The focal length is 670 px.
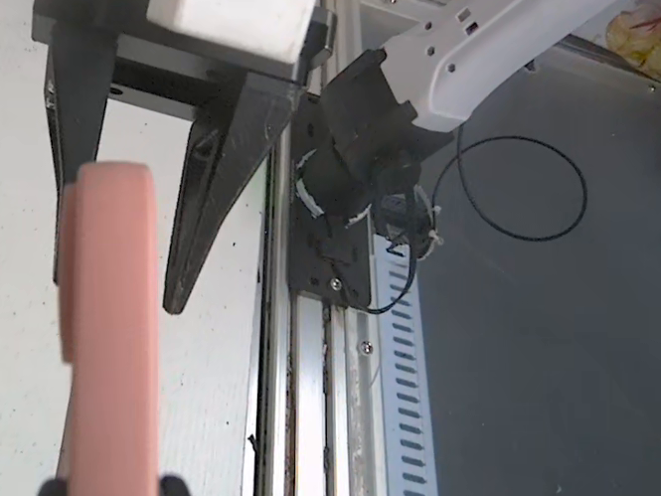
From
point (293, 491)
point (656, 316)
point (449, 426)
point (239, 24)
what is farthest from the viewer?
point (656, 316)

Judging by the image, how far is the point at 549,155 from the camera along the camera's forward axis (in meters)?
0.804

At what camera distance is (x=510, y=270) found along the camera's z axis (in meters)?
0.705

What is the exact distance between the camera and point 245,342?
0.545m

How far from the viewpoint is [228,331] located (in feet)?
1.773

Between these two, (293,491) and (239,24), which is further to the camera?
(293,491)

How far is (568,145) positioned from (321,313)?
14.87 inches

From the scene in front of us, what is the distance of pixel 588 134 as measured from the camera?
0.851m

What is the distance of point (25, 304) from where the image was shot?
18.28 inches

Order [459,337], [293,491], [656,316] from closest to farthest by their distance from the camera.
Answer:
[293,491], [459,337], [656,316]

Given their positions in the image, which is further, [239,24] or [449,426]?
[449,426]

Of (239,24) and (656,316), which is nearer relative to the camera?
(239,24)

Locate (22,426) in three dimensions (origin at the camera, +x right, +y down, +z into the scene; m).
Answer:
(-0.205, 0.115, 0.435)

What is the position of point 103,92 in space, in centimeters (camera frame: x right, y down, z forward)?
(-6.9, -4.4, 19.6)

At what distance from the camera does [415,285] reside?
0.646 metres

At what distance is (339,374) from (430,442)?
0.081 metres

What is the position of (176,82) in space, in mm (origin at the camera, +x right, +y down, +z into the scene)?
(-57, -58, 245)

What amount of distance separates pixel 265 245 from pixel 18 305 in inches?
8.65

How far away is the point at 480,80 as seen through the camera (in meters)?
0.485

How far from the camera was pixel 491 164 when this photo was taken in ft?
2.487

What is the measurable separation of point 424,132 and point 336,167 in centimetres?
9.3

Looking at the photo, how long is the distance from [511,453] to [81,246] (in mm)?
577

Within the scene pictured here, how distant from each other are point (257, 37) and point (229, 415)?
40.8 cm
